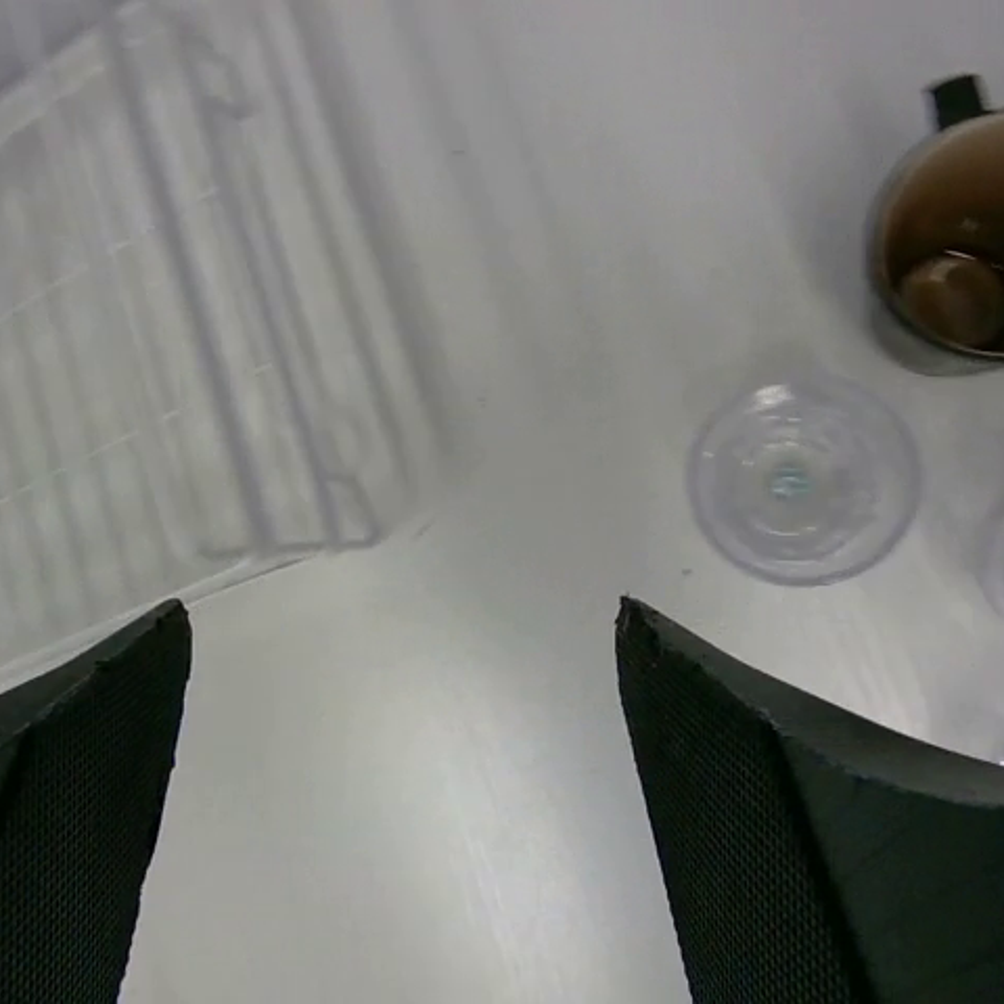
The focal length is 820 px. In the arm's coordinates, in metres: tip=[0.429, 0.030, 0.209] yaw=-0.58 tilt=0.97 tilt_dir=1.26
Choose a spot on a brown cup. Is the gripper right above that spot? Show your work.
Brown cup: pixel (979, 214)
Going straight down, the gripper lands at: (584, 579)
Offset right in the picture: about 0.131 m
Offset up in the picture: about 0.116 m
Picture right, in the arm's axes = (cos(yaw), sin(yaw)) = (cos(-0.58), sin(-0.58)) = (0.836, -0.548)
Picture up, in the arm's axes = (-sin(yaw), cos(yaw)) = (0.548, 0.836)
Move = offset right * picture right + offset up * picture up = 0.131 * (0.836, -0.548) + 0.116 * (0.548, 0.836) = (0.173, 0.025) m
Target = tip + move = (0.429, 0.030) + (0.173, 0.025) = (0.602, 0.055) m
Distance to move = sqrt(0.173^2 + 0.025^2) = 0.175 m
Lined up (within 0.02 m)? 0.175 >= 0.02, so no
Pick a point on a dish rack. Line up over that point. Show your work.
Dish rack: pixel (160, 381)
Going straight down, the gripper lands at: (584, 579)
Offset right in the picture: about -0.209 m
Offset up in the picture: about 0.098 m
Picture right, in the arm's axes = (cos(yaw), sin(yaw)) = (cos(-0.58), sin(-0.58)) = (0.836, -0.548)
Picture up, in the arm's axes = (-sin(yaw), cos(yaw)) = (0.548, 0.836)
Move = offset right * picture right + offset up * picture up = -0.209 * (0.836, -0.548) + 0.098 * (0.548, 0.836) = (-0.121, 0.196) m
Target = tip + move = (0.429, 0.030) + (-0.121, 0.196) = (0.308, 0.226) m
Distance to move = sqrt((-0.121)^2 + 0.196^2) = 0.230 m
Lined up before the move (within 0.02 m)? 0.230 >= 0.02, so no
